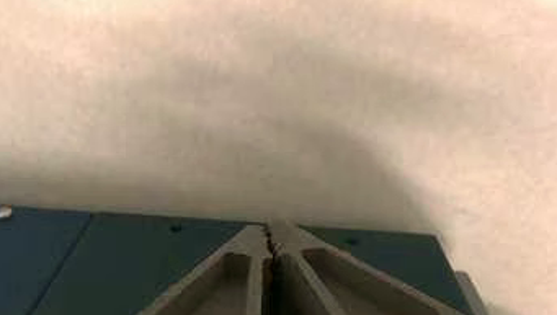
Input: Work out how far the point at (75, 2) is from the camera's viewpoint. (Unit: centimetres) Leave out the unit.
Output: 19.0
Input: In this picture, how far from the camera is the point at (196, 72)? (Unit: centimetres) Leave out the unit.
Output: 19.6
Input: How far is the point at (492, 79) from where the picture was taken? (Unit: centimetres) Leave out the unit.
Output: 19.6
